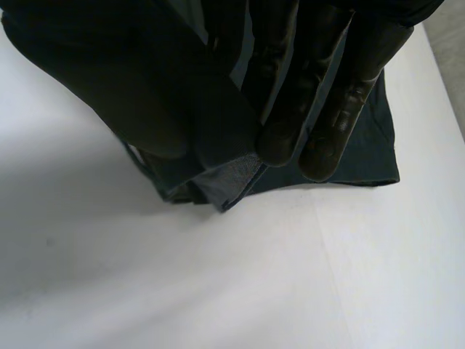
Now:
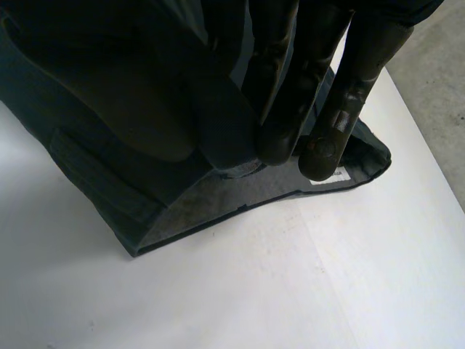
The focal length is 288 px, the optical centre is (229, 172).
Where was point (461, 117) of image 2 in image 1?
out of view
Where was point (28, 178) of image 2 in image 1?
[89, 138]
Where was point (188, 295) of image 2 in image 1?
[202, 246]
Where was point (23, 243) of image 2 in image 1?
[84, 187]
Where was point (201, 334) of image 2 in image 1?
[209, 277]
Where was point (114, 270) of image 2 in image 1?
[147, 217]
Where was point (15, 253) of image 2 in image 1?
[78, 193]
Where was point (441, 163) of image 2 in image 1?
out of view
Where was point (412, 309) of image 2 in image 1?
[405, 295]
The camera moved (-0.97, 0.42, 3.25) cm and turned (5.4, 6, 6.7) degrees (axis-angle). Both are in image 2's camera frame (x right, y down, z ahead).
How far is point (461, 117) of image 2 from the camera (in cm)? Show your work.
Same point in image 1: out of view, so can't triangulate
Estimated depth ≈ 58.8 cm
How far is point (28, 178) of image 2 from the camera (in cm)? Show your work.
Same point in image 1: (89, 138)
Lens distortion: small
Without the rotation = (89, 138) rotated by (-5.4, -6, -6.7) degrees = (49, 183)
Shift in x = 49 − 28 = 21 px
Pixels from centre = 49 − 229 = -180 px
Depth = (focal length × move right − pixels from centre × move ahead) ÷ shift = (288 × (-0.97) − (-180) × 3.25) ÷ 21 = (-279.36 − (-585)) ÷ 21 = 305.64 ÷ 21 = 14.6 cm
